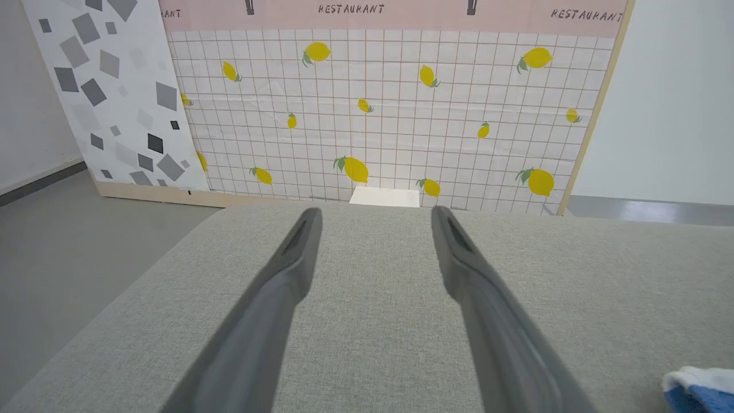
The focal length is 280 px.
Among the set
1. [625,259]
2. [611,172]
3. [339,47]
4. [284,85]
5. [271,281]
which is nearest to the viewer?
[271,281]

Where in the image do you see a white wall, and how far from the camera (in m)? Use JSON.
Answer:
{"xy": [671, 103], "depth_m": 0.851}

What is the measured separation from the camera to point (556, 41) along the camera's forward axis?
69.2 cm

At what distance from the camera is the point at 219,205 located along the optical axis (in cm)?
109.9

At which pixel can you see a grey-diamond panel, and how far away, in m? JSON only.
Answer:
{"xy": [109, 98], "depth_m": 0.934}

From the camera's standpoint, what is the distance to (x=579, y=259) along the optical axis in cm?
31.1

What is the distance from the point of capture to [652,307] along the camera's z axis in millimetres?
248

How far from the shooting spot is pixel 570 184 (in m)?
0.851

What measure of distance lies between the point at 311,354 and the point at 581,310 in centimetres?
24.1

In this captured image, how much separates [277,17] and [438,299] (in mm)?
819

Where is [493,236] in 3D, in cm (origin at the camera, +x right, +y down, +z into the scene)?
(16.4, 5.1, 35.7)

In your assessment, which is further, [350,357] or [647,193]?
[647,193]

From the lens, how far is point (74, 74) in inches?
35.73

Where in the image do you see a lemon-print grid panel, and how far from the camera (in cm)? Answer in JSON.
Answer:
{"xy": [390, 115], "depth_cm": 83.8}

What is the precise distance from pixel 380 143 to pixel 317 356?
28.75 inches

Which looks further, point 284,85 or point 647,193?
point 647,193

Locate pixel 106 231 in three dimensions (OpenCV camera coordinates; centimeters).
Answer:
(-95.3, 13.1, 100.4)

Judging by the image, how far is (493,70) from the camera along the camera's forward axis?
74.3 centimetres

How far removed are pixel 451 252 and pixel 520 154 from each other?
87.8 centimetres

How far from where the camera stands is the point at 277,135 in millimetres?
918
